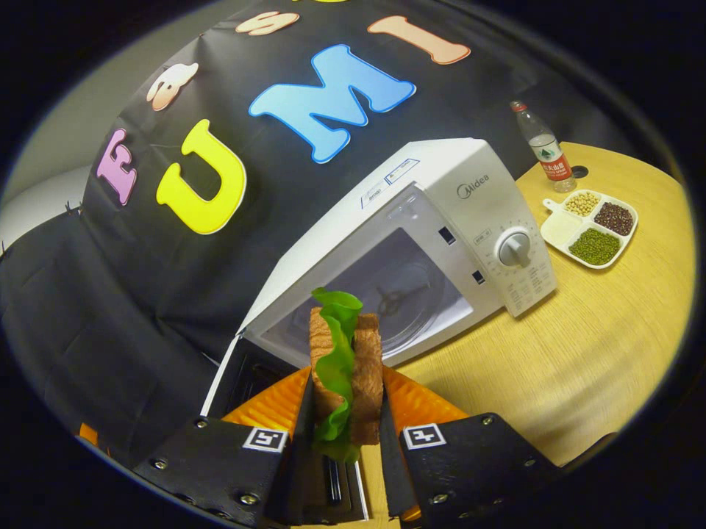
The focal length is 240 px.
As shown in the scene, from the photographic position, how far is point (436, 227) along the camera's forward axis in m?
0.193

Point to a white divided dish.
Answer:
(589, 228)

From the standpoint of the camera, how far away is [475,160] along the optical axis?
6.30 inches

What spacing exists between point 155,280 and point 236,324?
0.380 metres

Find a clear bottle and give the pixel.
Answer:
(544, 148)

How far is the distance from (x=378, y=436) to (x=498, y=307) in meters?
0.229

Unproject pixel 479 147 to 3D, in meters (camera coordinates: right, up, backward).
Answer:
(0.107, 0.112, -0.155)

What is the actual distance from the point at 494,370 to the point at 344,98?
25.02 inches

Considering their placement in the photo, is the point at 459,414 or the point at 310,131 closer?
the point at 459,414

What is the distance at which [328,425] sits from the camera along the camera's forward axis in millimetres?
91

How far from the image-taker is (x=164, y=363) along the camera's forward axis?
0.767m

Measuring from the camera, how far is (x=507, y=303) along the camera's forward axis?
0.235 metres

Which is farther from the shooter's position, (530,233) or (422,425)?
(530,233)

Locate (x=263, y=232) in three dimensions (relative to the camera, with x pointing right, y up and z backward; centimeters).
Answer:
(-22.8, 9.4, -56.7)

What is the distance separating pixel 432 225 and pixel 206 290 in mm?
724

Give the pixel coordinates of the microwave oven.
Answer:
[427,242]

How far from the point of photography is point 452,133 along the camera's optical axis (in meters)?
0.438

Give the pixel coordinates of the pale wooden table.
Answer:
(596,352)

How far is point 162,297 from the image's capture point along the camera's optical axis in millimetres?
673

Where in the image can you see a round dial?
(513, 248)

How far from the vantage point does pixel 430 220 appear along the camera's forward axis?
190 millimetres

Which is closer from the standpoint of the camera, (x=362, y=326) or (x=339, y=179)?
(x=362, y=326)
